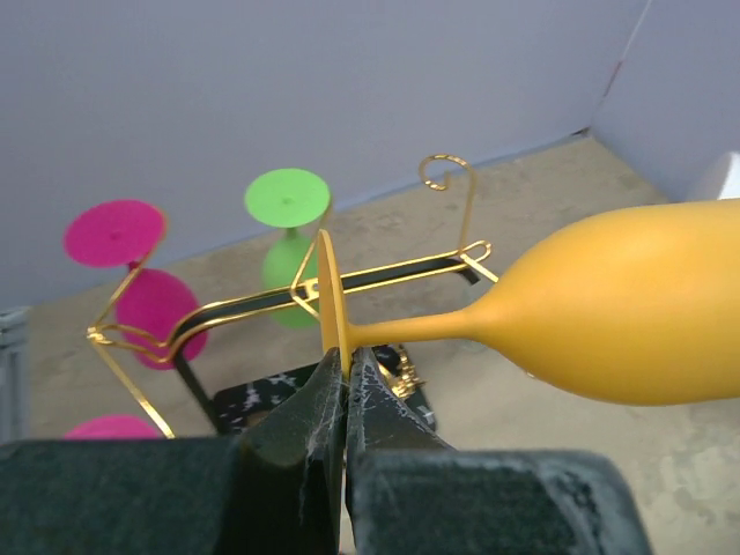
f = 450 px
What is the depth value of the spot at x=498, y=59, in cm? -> 75.8 cm
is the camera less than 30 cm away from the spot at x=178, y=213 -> nope
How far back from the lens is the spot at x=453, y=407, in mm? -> 599 mm
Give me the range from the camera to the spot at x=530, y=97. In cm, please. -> 85.8 cm
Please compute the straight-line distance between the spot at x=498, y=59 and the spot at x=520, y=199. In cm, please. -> 24.8 cm
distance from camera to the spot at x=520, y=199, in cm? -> 84.9 cm
